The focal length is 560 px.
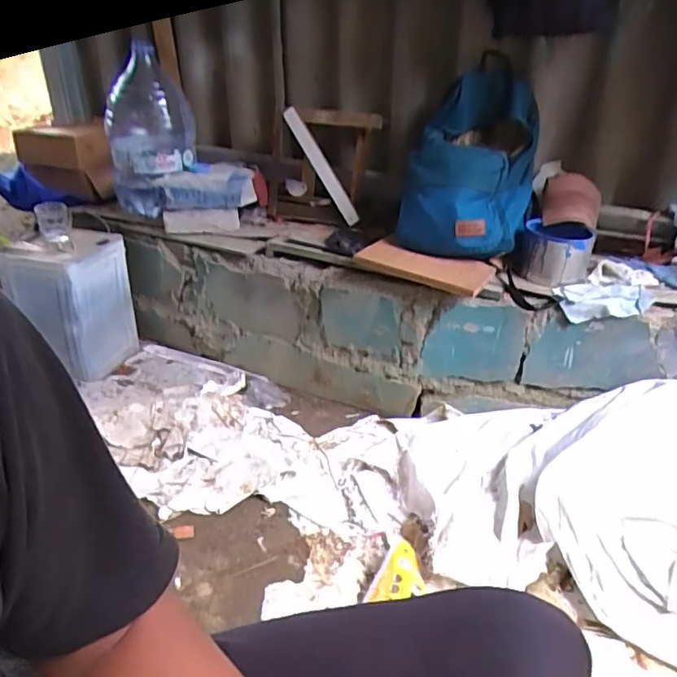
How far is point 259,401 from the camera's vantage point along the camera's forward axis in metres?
1.483

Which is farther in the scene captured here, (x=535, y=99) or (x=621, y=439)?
(x=535, y=99)

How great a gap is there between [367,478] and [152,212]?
994mm

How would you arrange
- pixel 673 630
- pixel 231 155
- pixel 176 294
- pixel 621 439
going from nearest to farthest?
pixel 673 630 → pixel 621 439 → pixel 176 294 → pixel 231 155

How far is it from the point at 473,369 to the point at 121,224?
102.3cm

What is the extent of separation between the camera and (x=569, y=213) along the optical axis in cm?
132.0

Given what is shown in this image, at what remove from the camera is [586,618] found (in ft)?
3.123

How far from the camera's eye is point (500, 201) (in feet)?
4.603

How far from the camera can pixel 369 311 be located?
1366mm

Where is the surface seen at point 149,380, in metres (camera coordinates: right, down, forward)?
(-0.518, 0.115, 1.543)

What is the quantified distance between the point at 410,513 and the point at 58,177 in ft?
4.468

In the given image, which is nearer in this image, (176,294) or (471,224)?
(471,224)

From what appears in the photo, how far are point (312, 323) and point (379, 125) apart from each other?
541mm

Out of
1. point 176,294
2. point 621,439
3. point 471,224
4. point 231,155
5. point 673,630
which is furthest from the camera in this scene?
point 231,155

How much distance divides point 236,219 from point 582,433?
1.031 m

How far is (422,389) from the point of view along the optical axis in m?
1.390

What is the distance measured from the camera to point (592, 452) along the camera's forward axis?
3.755 feet

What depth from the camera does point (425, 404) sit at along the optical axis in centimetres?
140.1

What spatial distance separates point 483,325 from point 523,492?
37.2 centimetres

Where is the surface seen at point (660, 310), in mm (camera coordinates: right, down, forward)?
(716, -63, 1254)

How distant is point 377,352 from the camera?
4.570 feet

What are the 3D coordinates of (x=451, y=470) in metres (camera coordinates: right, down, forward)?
(0.245, 0.287, 1.224)

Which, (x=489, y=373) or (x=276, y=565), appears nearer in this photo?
(x=276, y=565)
